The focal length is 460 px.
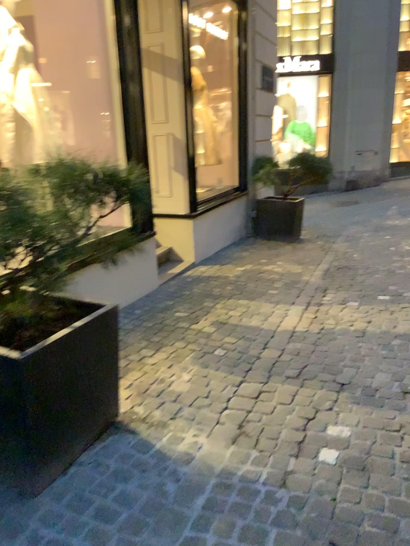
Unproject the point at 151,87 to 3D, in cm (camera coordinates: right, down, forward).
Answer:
(-55, -188, 477)

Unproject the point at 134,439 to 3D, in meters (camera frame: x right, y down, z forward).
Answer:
(-0.32, 0.80, 2.12)

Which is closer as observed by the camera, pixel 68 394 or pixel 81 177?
pixel 68 394

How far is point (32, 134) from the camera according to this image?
3.26m

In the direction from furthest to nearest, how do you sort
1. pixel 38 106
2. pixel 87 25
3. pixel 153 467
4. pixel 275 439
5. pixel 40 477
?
pixel 87 25 → pixel 38 106 → pixel 275 439 → pixel 153 467 → pixel 40 477

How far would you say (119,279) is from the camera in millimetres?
3734

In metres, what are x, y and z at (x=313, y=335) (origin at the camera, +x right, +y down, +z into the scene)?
(0.79, 0.49, 3.27)

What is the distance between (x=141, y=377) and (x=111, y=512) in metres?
1.03

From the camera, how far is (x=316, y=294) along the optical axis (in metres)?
4.15

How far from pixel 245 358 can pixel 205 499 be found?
49.7 inches

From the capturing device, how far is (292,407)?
2348mm

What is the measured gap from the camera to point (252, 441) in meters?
2.09

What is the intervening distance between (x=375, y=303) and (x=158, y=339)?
74.9 inches

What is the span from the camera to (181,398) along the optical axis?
2.48 meters

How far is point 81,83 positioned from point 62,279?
2.84 metres

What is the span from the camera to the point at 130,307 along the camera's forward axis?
3.74m

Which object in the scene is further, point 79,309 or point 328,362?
point 328,362

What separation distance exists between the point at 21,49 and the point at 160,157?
2008mm

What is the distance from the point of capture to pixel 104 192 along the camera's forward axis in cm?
202

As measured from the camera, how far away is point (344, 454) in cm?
193

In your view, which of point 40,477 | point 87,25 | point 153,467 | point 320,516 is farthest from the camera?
point 87,25

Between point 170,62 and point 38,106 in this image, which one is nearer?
point 38,106

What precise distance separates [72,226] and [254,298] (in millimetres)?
2613
